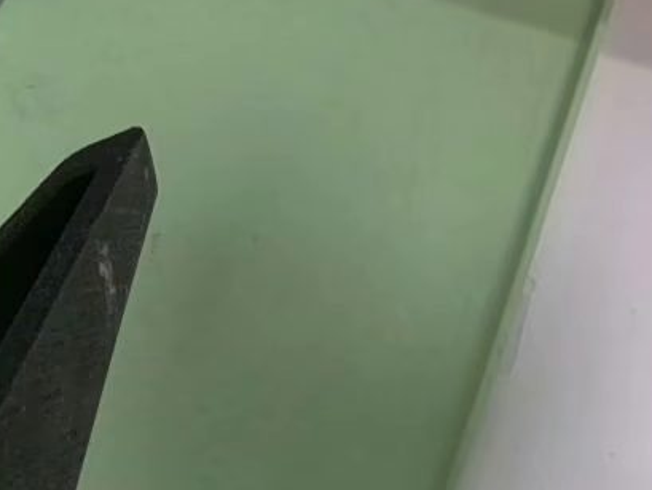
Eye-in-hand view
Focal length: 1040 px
The distance from the camera to the point at (391, 379) is 29.4 cm.
distance from the point at (343, 399) to the point at (528, 55) is roughly 12.8 cm
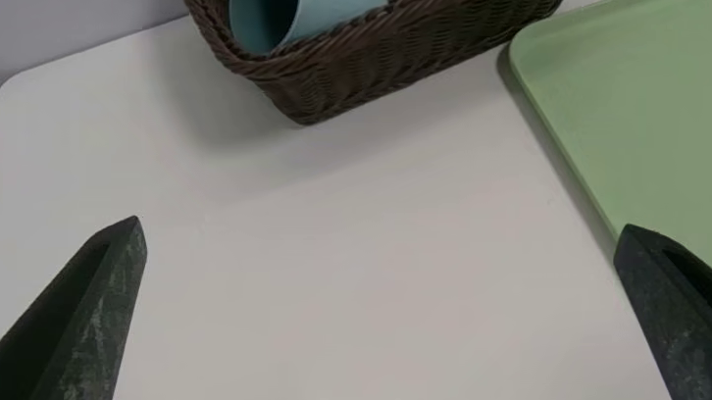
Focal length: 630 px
The distance from the camera to the point at (509, 314) is 37.7 cm.
distance from the point at (294, 227) to the point at (486, 193) is roughly 13.3 cm
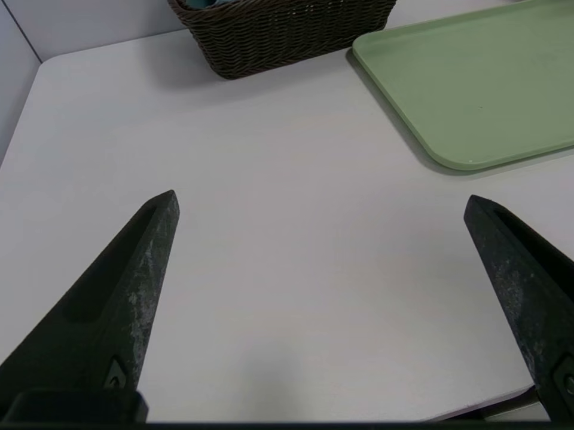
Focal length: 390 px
The distance from the camera to the point at (42, 351) is 6.8 cm.
distance from the point at (434, 107) to the point at (405, 270) is roughly 20.4 cm
